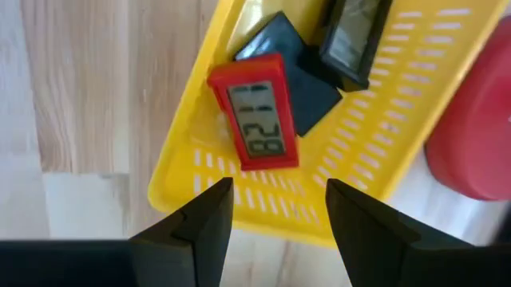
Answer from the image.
Could you work out how far sideways the hand has to go to line up with the dark grey block at (356,33) (centimeters)? Reply in plain English.
The left-right offset of the dark grey block at (356,33) with respect to the end effector is 4.1 cm right.

From fingertips to the digit display at (255,113), what's the distance (centimeters)? Reply in plain English.
Straight-line range from the fingertips to the digit display at (255,113): 4.3 cm.

What's the distance from my viewpoint to the black block at (295,78) (centimeters)? Reply in plain English.
The photo places the black block at (295,78) at a depth of 14.1 cm.

